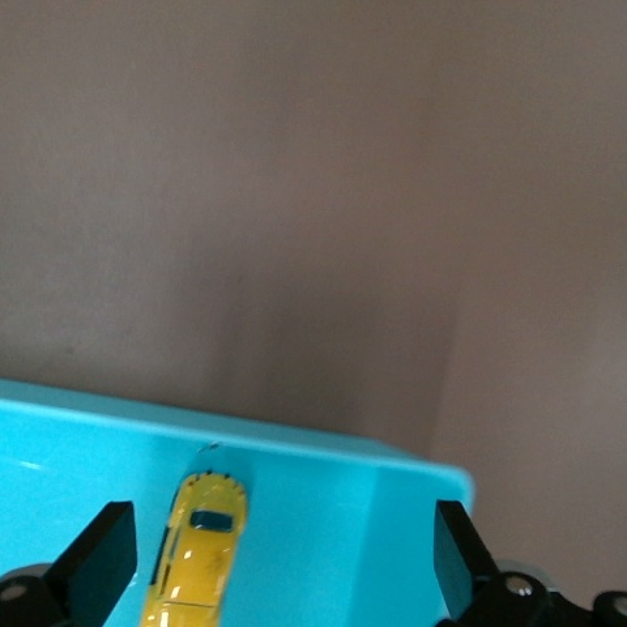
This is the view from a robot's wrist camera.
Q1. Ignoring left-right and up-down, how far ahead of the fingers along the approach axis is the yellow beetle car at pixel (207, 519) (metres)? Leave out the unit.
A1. 0.111

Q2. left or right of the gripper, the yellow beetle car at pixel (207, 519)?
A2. left

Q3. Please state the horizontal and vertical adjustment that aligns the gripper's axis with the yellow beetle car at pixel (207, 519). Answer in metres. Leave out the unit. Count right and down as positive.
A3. -0.051, 0.059

